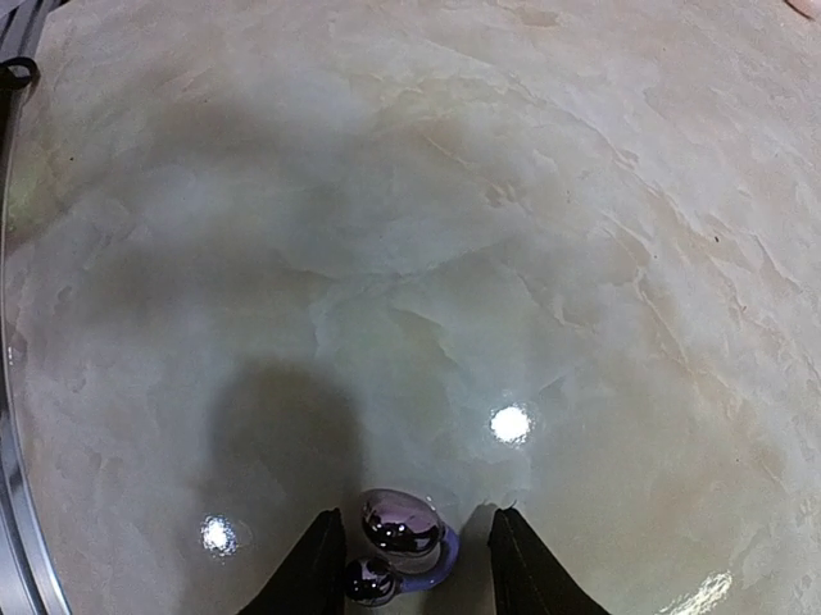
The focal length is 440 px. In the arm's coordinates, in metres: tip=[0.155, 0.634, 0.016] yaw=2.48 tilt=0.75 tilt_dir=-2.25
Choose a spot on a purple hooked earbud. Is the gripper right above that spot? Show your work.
Purple hooked earbud: pixel (400, 524)
Where the gripper would land: (417, 530)
Offset right in the image ≈ -0.004 m
Offset up in the image ≈ 0.003 m
Image right, in the arm's axes = (cos(yaw), sin(yaw)) = (cos(2.48), sin(2.48)) = (-0.789, 0.614)
Image up, in the arm's axes = (-sin(yaw), cos(yaw)) = (-0.614, -0.789)
Move = offset right × image right + offset up × image up = -0.004 × (-0.789, 0.614) + 0.003 × (-0.614, -0.789) = (0.001, -0.005) m
Target = tip + move = (0.155, 0.634) + (0.001, -0.005) = (0.156, 0.629) m
Distance to move = √(0.001² + (-0.005)²) = 0.005 m
Lined up (within 0.02 m)? 0.005 < 0.02, so yes
